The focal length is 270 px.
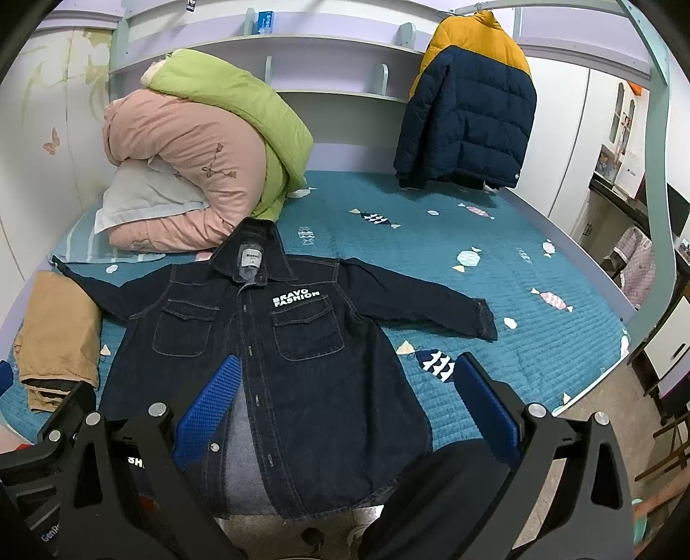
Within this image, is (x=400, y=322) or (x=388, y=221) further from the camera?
(x=388, y=221)

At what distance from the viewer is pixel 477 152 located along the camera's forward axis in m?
0.884

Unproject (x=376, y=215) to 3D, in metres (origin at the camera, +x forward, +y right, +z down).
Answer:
(0.890, 0.109, -0.225)

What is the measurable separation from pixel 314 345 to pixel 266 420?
16.2 cm

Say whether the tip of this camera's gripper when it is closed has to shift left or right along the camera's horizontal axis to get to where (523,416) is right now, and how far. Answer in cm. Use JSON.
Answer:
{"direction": "right", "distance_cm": 5.7}

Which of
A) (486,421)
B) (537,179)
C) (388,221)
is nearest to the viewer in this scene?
(486,421)

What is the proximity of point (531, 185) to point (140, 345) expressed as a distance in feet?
7.154

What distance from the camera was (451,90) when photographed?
690 millimetres

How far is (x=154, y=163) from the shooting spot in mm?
526

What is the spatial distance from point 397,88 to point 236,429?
1274 mm

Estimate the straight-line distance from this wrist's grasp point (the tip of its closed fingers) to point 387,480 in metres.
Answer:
0.302

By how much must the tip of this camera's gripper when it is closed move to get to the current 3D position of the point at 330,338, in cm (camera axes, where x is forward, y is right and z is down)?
(34.6, -2.7, 6.7)

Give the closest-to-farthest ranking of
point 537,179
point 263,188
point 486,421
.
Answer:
point 486,421 → point 263,188 → point 537,179

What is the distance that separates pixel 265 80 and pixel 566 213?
7.636 feet

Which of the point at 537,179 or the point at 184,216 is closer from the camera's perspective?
the point at 184,216

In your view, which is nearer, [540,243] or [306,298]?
[306,298]

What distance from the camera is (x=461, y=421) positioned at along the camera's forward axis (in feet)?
1.202

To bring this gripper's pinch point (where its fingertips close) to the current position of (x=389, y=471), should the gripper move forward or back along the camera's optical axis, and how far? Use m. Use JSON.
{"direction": "forward", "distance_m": 0.175}

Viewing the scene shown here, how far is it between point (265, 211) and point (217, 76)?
45.4 centimetres

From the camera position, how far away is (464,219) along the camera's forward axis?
948mm

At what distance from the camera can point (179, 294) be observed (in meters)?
0.503

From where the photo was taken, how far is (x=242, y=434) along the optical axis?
0.321 m

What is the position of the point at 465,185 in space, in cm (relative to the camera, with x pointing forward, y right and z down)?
(113.4, 58.5, -46.3)

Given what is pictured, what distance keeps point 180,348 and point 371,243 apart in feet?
1.839

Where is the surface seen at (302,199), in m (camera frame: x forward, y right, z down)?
(0.940, -0.155, -0.300)

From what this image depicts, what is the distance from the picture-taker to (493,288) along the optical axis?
64.5cm

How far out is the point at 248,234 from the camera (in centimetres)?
61.6
